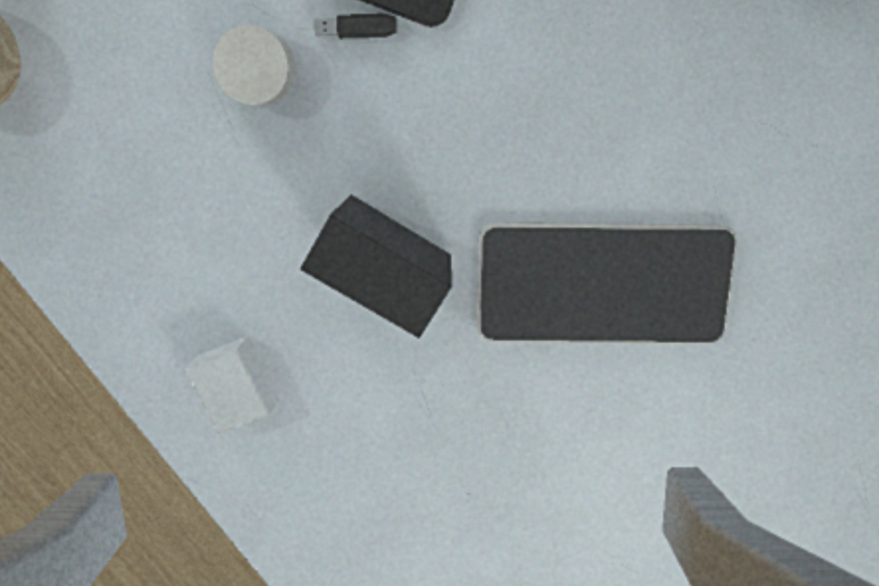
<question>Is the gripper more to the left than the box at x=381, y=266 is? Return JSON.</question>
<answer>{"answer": false}</answer>
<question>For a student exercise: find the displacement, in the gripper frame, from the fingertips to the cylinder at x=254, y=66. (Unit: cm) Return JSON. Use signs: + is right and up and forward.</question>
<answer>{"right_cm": -9, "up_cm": 8, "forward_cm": 29}</answer>
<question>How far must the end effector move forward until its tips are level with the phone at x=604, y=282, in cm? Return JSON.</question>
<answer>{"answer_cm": 30}</answer>
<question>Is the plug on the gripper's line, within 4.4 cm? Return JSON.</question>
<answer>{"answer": false}</answer>
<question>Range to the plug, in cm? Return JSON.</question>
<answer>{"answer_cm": 38}</answer>
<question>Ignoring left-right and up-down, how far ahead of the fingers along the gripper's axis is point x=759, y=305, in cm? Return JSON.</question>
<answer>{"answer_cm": 31}</answer>
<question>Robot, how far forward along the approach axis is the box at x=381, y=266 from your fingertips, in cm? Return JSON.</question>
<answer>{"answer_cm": 23}</answer>
